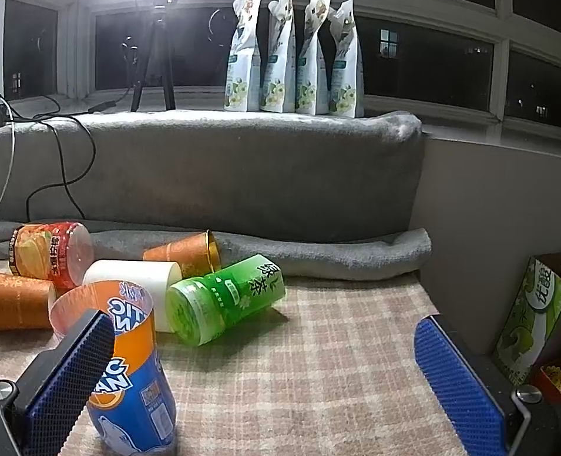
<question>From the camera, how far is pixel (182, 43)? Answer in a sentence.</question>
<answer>The image puts pixel (182, 43) at a depth of 1104 millimeters.</answer>
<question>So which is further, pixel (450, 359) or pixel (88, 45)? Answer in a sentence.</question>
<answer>Between pixel (88, 45) and pixel (450, 359), the one that lies farther from the camera is pixel (88, 45).</answer>
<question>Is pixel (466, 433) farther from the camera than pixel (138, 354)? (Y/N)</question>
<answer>N</answer>
